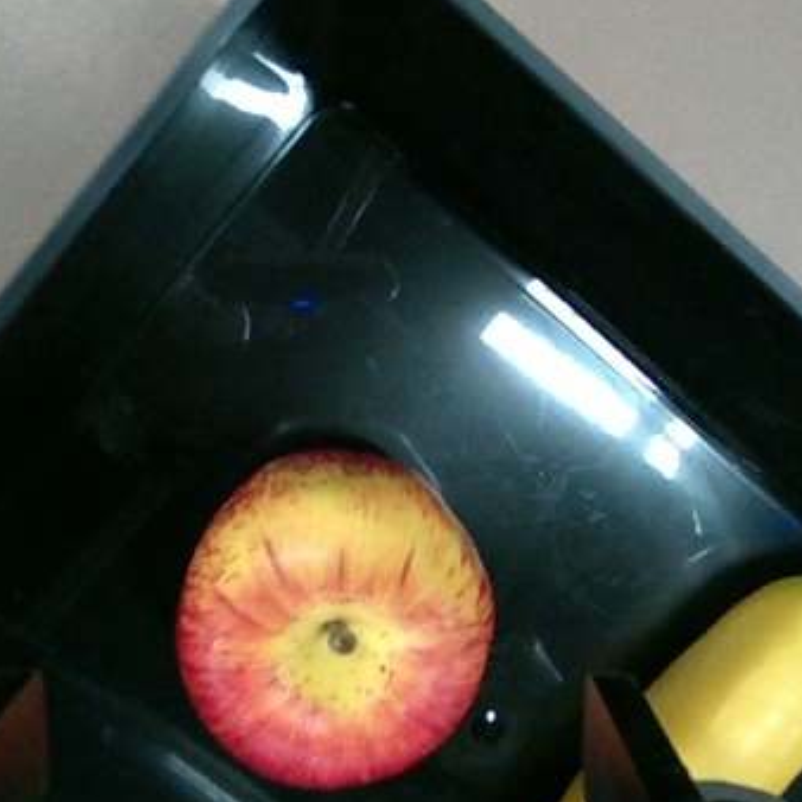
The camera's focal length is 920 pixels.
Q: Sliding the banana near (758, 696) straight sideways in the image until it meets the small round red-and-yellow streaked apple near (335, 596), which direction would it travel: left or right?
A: Left
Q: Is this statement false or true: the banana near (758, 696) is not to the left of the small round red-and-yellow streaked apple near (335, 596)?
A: True
